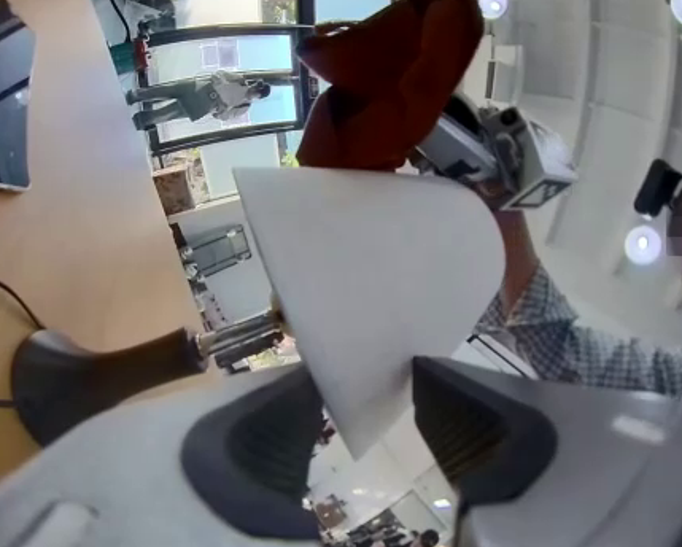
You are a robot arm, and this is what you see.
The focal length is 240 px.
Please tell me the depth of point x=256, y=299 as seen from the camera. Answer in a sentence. The camera is 14.2 ft from point x=256, y=299.
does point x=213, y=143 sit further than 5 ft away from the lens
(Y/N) Y
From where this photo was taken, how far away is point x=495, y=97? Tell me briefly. Depth: 8.1 ft.
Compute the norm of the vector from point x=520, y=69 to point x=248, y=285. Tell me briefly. Around 18.7 ft.
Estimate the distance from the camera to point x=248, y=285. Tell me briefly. 13.4 ft, roughly.
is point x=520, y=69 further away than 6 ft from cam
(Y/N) Y
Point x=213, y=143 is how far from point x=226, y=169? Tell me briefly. Best guess: 1.4 ft.
